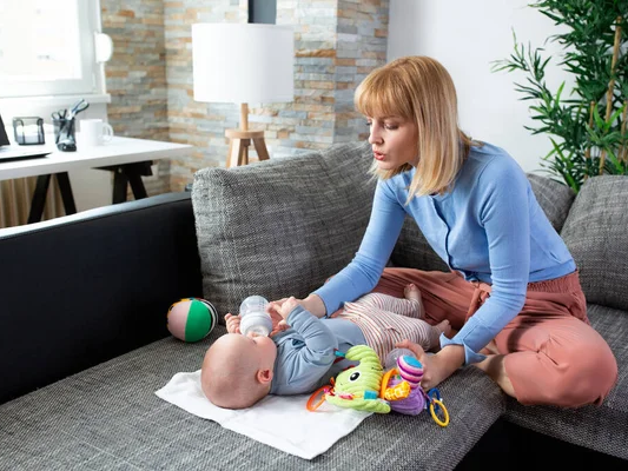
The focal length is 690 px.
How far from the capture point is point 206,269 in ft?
6.11

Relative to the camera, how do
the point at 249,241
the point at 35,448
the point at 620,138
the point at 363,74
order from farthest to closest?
the point at 363,74 > the point at 620,138 > the point at 249,241 > the point at 35,448

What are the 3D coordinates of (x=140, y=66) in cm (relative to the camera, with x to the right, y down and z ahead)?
(-100, -97, 399)

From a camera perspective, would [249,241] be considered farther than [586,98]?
No

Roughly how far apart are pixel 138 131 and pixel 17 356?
2.74 m

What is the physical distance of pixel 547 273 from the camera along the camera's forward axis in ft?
5.52

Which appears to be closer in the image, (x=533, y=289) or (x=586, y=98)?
(x=533, y=289)

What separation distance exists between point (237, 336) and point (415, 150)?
565 mm

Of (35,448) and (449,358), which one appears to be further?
(449,358)

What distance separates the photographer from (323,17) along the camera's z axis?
3.27m

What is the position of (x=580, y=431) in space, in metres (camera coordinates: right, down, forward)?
(0.60, 0.44, 1.56)

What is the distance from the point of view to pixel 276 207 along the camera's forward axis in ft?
6.16

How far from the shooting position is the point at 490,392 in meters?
1.55

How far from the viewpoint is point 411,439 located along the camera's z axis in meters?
1.31

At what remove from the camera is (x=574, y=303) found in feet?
5.52

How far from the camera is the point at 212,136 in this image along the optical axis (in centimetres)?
409

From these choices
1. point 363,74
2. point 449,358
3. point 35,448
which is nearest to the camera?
point 35,448

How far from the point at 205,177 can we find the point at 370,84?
56cm

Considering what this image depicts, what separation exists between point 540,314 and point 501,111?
1886mm

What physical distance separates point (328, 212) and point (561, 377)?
818mm

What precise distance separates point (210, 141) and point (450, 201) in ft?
8.85

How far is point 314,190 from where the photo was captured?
2006 mm

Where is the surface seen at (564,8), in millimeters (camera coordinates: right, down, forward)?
(1014, -916, 2775)
